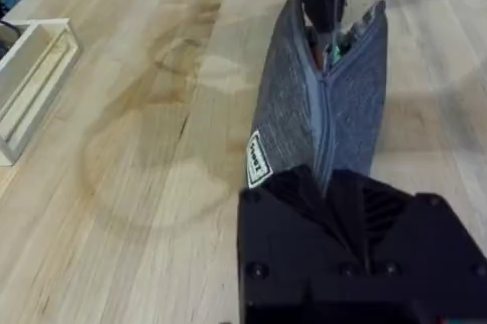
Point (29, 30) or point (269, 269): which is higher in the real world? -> point (269, 269)
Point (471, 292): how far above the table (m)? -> 0.157
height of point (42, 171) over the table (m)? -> 0.000
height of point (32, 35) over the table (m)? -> 0.040
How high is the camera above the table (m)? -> 0.235
